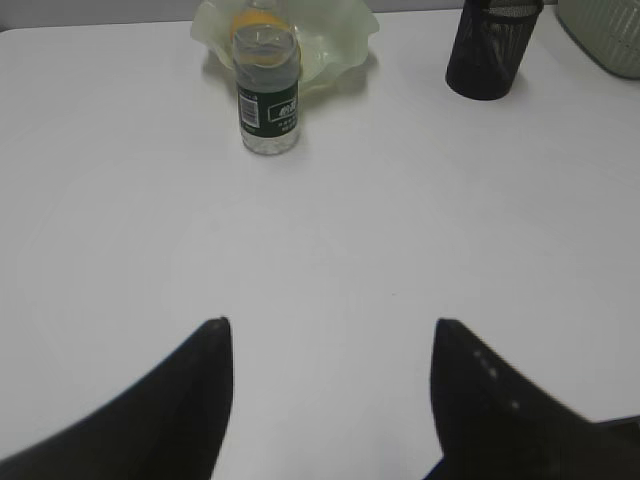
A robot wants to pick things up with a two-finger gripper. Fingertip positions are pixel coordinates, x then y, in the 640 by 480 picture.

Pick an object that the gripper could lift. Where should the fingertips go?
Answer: [[223, 69], [309, 67]]

